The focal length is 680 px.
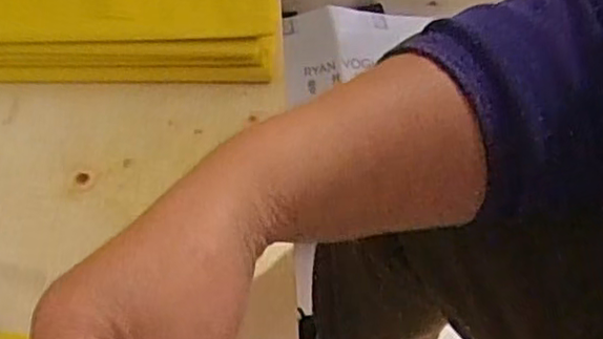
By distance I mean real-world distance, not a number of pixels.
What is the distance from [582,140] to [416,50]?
0.329 feet

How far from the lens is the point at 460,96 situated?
0.937 ft

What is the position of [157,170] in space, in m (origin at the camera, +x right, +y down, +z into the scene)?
(-0.082, 0.001, 0.379)

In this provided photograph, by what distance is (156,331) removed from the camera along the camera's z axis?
0.227 m

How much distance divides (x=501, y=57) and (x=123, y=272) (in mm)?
192

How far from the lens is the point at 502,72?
324 millimetres

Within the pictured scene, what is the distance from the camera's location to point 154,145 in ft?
1.280

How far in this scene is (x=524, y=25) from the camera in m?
0.310

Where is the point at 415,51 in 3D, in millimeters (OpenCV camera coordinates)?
(48, -51, 300)

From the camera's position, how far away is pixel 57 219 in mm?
357

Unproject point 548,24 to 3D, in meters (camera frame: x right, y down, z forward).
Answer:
(0.105, -0.064, 0.310)

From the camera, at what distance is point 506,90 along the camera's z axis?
0.330 metres

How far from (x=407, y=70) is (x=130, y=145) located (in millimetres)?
172

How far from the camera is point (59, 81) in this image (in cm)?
40.6

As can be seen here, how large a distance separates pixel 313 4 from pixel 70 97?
1.673ft

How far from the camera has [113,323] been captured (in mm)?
223
